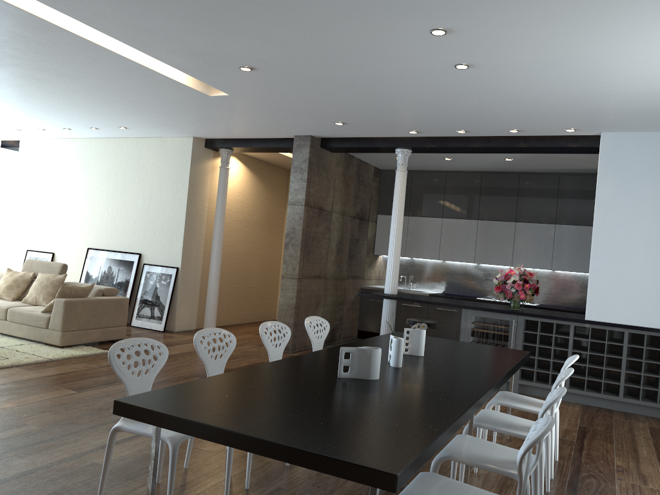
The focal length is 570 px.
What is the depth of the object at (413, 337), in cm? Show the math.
Opposite edges: (418, 322), (414, 355)
Real span ≈ 23.8 cm
Span in pixels = √((418 - 414)² + (355 - 322)²) = 33 px
Distance = focal length · real span / span in pixels = 570 · 23.8 / 33 = 411.1 cm
